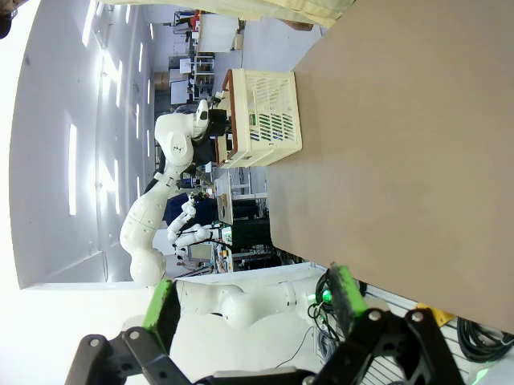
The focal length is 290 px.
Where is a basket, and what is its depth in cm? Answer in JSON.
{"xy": [261, 106], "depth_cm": 80.0}
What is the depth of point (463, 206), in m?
0.33
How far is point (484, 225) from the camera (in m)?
0.29
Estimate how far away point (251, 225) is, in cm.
316.3
